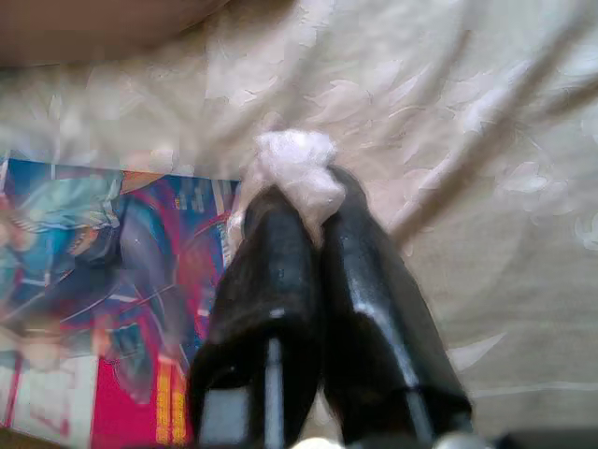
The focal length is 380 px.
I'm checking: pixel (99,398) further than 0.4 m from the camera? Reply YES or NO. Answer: NO
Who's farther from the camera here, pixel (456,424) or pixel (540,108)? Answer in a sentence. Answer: Of pixel (456,424) and pixel (540,108), the one farther from the camera is pixel (540,108).
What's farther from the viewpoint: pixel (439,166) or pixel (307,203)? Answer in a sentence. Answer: Of the pair pixel (439,166) and pixel (307,203), the one farther out is pixel (439,166).
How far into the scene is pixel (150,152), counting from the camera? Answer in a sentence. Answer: From the viewpoint of this photo, pixel (150,152) is 0.262 m away.
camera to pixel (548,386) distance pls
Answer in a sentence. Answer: The z-distance from the camera to pixel (548,386) is 0.192 m.
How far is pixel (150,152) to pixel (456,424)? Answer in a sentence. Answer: The distance separating pixel (150,152) and pixel (456,424) is roughly 0.251 m.
